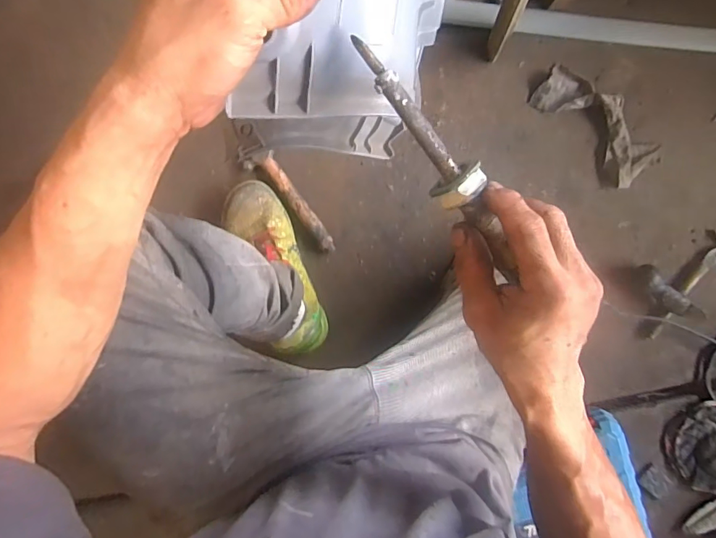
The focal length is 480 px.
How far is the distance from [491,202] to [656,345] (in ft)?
2.08

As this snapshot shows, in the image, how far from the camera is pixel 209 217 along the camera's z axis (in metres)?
0.78

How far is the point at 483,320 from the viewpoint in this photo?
28.9 centimetres

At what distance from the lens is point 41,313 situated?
10.38 inches

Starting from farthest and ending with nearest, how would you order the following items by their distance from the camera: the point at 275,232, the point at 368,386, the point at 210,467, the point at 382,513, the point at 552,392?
the point at 275,232 → the point at 368,386 → the point at 210,467 → the point at 382,513 → the point at 552,392

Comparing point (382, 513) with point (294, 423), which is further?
point (294, 423)

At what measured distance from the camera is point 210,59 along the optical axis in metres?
0.23

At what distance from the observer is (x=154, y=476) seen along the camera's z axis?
1.338ft

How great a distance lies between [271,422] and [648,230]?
64.8cm

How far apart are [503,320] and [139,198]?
21.6 centimetres

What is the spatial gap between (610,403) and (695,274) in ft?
0.83

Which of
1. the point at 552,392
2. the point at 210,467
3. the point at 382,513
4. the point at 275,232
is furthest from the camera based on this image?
the point at 275,232

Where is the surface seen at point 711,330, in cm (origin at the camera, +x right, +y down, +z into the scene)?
(56.9, 9.9, 74.1)

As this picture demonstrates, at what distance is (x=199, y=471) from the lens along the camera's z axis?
0.42 m

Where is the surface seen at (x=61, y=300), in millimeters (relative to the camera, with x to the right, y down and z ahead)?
(-155, 16, 267)

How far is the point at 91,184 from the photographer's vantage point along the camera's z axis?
24.4 centimetres

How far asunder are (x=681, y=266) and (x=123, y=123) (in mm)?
806

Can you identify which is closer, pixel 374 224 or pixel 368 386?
pixel 368 386

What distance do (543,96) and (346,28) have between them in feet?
1.83

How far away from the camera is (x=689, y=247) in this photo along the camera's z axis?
73.0cm

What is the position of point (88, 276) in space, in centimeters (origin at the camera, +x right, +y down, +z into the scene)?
(-14.4, 0.3, 27.1)

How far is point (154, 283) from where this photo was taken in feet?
1.22

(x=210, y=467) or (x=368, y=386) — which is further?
(x=368, y=386)
